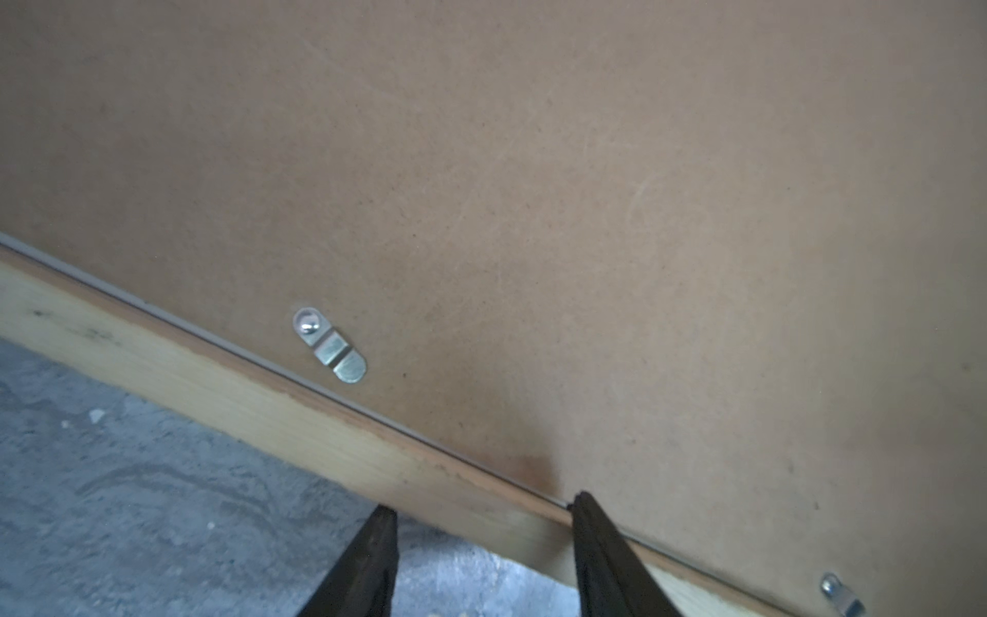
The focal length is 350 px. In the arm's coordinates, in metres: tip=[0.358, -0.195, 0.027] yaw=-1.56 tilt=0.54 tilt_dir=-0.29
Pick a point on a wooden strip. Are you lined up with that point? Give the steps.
Wooden strip: at (512, 515)
Spot straight below the gripper: (480, 518)
Offset right in the image ≈ 0.009 m
Offset up in the image ≈ 0.001 m
Image right, in the arm's axes = (cos(yaw), sin(yaw)) = (cos(-1.56), sin(-1.56)) = (0.011, -1.000)
Image up, in the arm's axes = (-sin(yaw), cos(yaw)) = (1.000, 0.011)
Move = offset right × image right + offset up × image up = 0.009 × (0.011, -1.000) + 0.001 × (1.000, 0.011) = (0.001, -0.009) m
Target = tip + move = (0.358, -0.195) + (0.001, -0.009) = (0.359, -0.204) m
Distance to move = √(0.001² + (-0.009)²) = 0.009 m
Lined up (within 0.02 m)? 0.009 < 0.02, so yes
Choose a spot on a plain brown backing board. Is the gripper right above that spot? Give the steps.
Plain brown backing board: at (632, 223)
Spot straight below the gripper: (480, 518)
Offset right in the image ≈ 0.052 m
Offset up in the image ≈ 0.079 m
Image right, in the arm's axes = (cos(yaw), sin(yaw)) = (cos(-1.56), sin(-1.56)) = (0.011, -1.000)
Image up, in the arm's axes = (-sin(yaw), cos(yaw)) = (1.000, 0.011)
Move = offset right × image right + offset up × image up = 0.052 × (0.011, -1.000) + 0.079 × (1.000, 0.011) = (0.080, -0.051) m
Target = tip + move = (0.358, -0.195) + (0.080, -0.051) = (0.438, -0.246) m
Distance to move = √(0.080² + (-0.051)²) = 0.095 m
Lined up (within 0.02 m)? 0.095 ≥ 0.02, so no
